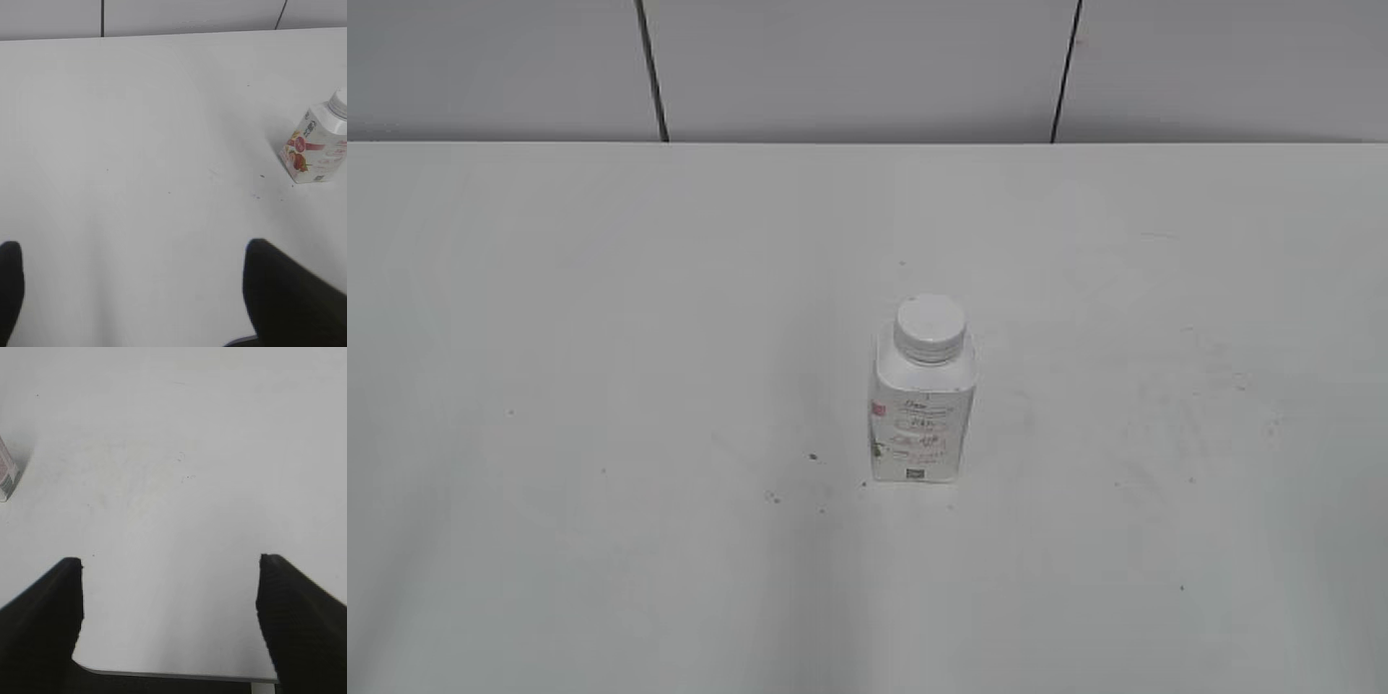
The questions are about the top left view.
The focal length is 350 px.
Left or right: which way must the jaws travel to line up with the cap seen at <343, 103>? Right
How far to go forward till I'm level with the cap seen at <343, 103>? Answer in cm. 25.8 cm
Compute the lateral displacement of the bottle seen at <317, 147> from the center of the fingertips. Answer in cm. Right: 20.3 cm
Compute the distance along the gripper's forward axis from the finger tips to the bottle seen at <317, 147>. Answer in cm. 27.0 cm
